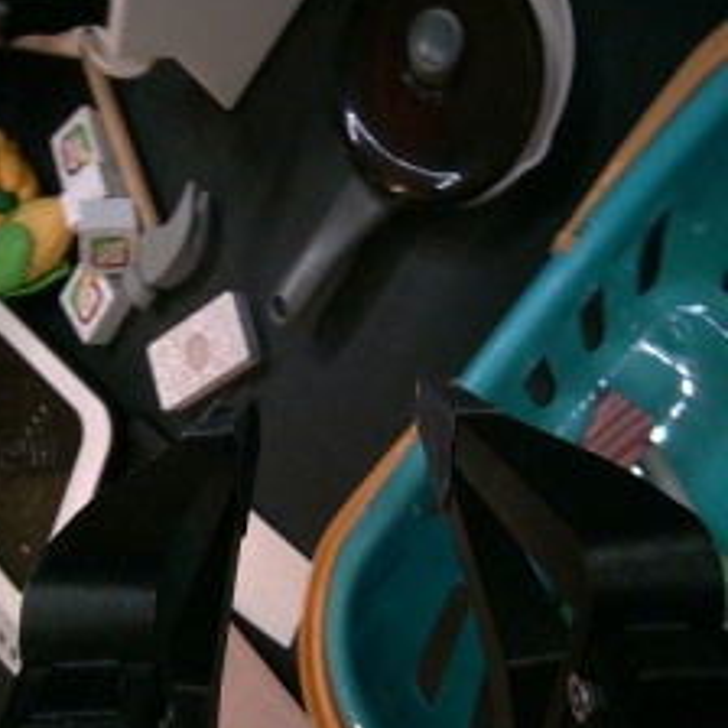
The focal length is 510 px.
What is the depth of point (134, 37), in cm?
26.6
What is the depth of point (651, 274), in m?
0.244
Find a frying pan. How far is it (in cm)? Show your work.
Position in the image: (437, 63)
Opposite edges: (337, 112), (535, 164)
Size in pixels = √((535 − 337)² + (164 − 112)²) = 205 px
True size ≈ 10.5 cm
Depth = focal length × true size / size in pixels = 510 × 10.5 / 205 = 26.1 cm
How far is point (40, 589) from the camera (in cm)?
7.1
